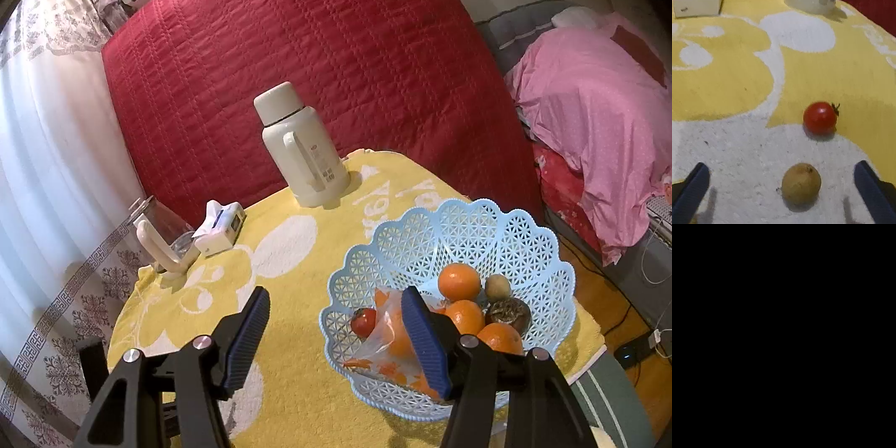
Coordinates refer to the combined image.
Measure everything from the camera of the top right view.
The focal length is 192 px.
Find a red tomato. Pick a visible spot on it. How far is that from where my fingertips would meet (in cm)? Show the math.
Where the fingertips would meet: pixel (781, 160), depth ≈ 13.1 cm
Red tomato: pixel (820, 117), depth ≈ 16.0 cm
Forward = object depth - fingertip depth = 16.0 - 13.1 = 2.9 cm
Right of the fingertips ≈ 3.3 cm
Down from the fingertips ≈ -2.8 cm
Straight-line distance = √(forward² + right² + down²) = √(2.9² + 3.3² + (-2.8)²) = 5.2 cm
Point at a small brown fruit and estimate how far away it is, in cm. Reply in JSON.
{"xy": [801, 183], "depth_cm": 11.7}
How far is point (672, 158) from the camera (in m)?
0.137
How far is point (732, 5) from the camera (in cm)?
37.4
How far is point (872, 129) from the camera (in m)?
0.187
